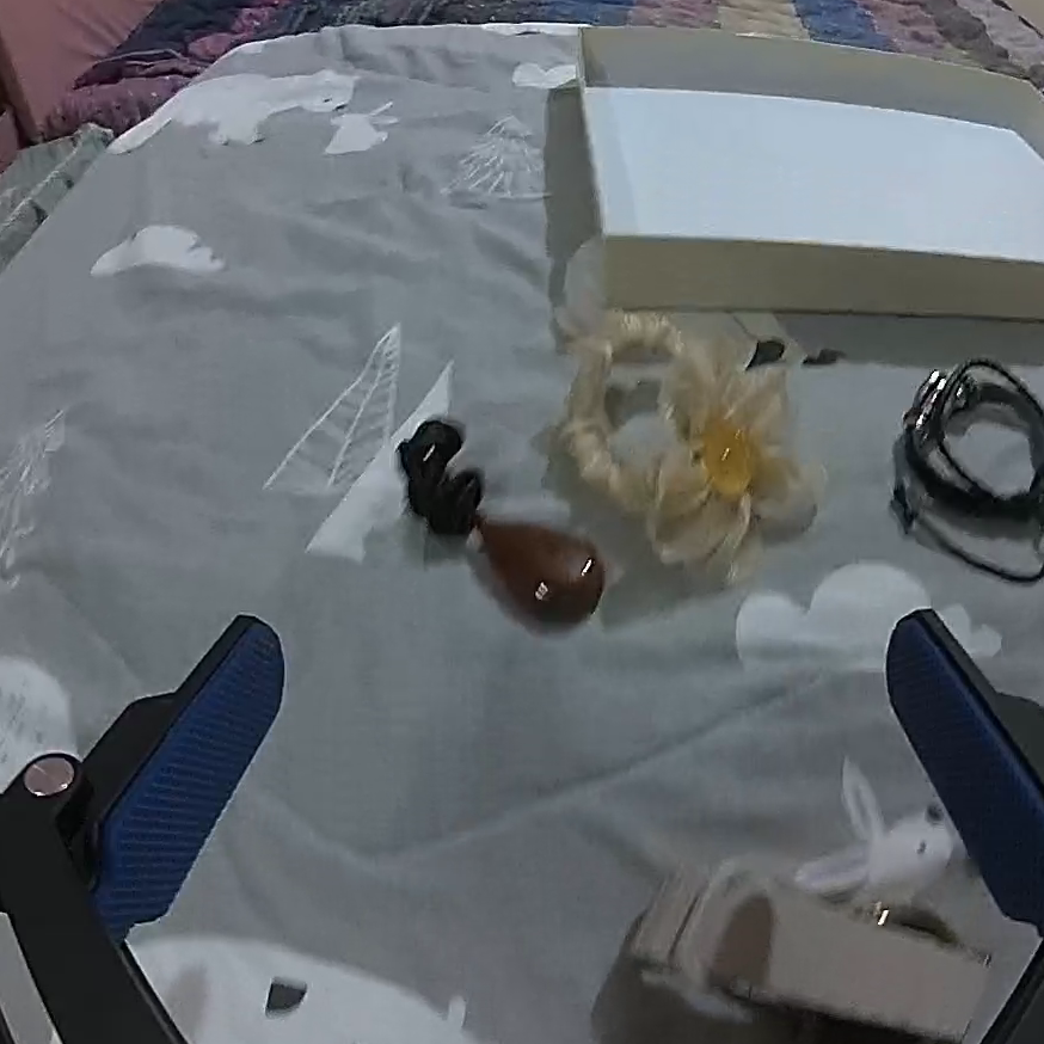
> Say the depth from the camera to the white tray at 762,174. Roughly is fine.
~14 inches
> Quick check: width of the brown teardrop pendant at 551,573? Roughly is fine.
~1 inch
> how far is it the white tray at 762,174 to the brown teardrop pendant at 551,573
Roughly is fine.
~10 inches
